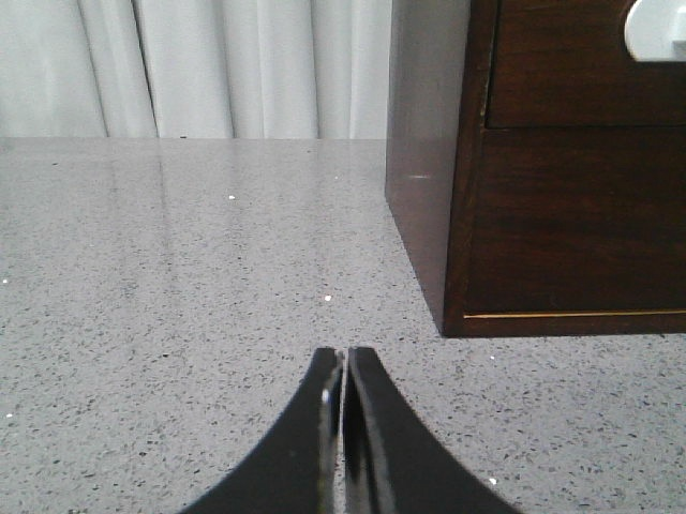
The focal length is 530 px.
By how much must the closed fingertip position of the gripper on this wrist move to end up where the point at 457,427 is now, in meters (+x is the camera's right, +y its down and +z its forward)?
(0.051, 0.052, 0.119)

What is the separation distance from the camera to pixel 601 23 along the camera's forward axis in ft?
0.774

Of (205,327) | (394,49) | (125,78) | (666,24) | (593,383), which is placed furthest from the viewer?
(125,78)

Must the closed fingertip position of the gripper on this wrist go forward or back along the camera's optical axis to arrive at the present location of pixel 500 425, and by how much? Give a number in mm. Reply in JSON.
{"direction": "forward", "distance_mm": 120}

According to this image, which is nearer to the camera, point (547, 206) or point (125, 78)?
point (547, 206)

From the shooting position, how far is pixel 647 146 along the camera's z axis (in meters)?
0.258

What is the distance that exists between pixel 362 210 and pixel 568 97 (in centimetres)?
26.3

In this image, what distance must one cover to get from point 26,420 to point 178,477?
83 mm

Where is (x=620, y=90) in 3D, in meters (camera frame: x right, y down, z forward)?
(0.128, -0.067, 0.247)

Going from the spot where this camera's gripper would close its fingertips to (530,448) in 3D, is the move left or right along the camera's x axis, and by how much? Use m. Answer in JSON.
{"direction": "right", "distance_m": 0.079}

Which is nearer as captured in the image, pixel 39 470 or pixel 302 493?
pixel 302 493

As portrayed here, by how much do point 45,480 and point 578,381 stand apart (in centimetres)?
24.0

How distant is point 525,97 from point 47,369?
0.271 m

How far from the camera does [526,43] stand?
0.238 m

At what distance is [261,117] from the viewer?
0.759 m

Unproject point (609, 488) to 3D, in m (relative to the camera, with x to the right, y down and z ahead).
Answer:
(0.102, 0.098, 0.206)

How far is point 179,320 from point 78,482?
0.383ft

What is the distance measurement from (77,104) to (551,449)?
74.5cm

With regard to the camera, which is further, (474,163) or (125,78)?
(125,78)

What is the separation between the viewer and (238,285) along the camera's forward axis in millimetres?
355

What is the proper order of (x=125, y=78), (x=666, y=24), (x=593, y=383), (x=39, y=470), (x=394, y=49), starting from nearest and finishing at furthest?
(x=39, y=470), (x=666, y=24), (x=593, y=383), (x=394, y=49), (x=125, y=78)

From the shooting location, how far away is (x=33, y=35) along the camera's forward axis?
70.4cm

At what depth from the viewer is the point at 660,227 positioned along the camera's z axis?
0.901 ft

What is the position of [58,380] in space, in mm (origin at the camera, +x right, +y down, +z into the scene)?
(-141, 72, 264)

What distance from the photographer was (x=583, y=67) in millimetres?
243

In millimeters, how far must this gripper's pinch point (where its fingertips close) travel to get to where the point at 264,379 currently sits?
158

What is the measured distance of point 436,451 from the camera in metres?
0.075
